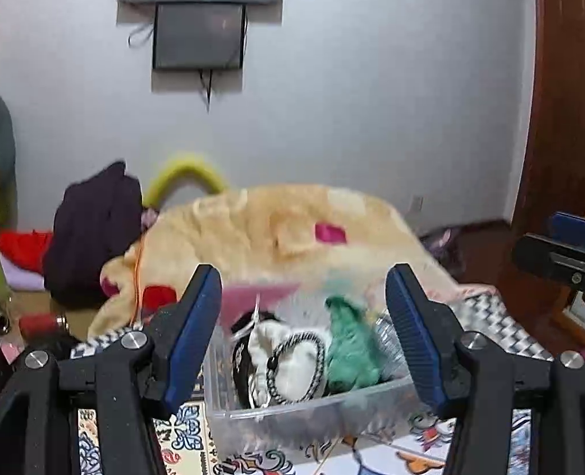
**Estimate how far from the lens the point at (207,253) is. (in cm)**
It's 80.3 cm away.

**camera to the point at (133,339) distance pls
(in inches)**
Close to 3.3 in.

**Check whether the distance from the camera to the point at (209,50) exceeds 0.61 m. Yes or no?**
Yes.

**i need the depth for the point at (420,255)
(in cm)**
That's 86.7 cm.

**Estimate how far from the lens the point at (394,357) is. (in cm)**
Its depth is about 28.0 cm.

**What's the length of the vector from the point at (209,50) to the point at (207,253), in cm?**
About 95.5 cm.

